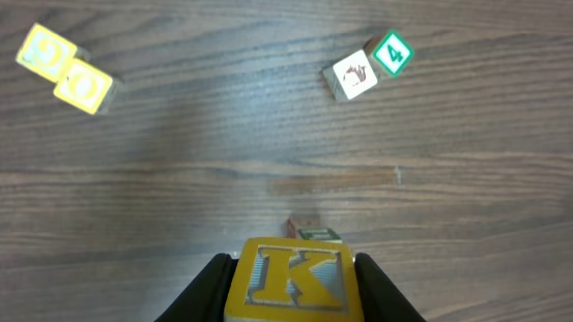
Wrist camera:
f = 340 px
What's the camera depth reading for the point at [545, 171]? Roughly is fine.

That's 365 mm.

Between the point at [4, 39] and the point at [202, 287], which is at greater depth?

The farther one is the point at [4, 39].

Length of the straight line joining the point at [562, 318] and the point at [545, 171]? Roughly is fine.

Best guess: 182 mm.

